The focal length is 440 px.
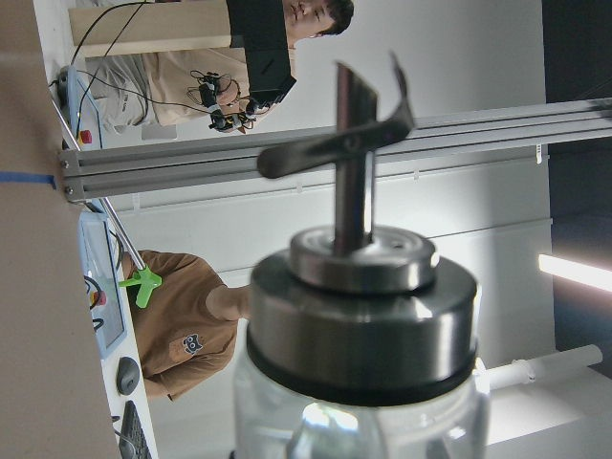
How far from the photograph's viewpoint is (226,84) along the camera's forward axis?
1624mm

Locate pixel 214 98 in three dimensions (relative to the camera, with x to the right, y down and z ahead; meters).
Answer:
(-0.316, -0.445, 1.512)

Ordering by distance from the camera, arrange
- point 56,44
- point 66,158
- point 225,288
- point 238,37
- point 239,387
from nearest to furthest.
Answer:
1. point 239,387
2. point 66,158
3. point 56,44
4. point 238,37
5. point 225,288

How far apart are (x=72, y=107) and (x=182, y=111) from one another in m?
0.737

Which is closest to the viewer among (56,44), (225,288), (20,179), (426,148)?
(20,179)

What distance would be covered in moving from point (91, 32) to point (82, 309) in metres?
0.844

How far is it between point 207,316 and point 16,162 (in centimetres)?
126.8

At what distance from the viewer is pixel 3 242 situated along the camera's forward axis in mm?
396

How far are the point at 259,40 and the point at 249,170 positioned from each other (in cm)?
74.4

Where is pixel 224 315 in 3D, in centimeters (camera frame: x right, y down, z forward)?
(-31.1, 32.7, 166.0)

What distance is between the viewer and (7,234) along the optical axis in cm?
40.6

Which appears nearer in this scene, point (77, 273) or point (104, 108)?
point (77, 273)

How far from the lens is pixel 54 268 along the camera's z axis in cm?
50.3

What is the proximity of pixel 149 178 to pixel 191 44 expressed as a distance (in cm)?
77.3

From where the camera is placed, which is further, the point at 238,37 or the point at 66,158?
the point at 238,37

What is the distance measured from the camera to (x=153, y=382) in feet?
5.158

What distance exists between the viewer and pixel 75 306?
0.550 meters

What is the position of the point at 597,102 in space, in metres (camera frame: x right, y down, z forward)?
(0.467, -0.202, 0.710)

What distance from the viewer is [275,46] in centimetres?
121.6

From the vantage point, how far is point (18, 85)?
18.83 inches

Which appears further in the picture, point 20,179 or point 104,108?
point 104,108

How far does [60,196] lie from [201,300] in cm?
114.3

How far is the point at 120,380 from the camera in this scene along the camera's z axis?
1.049m
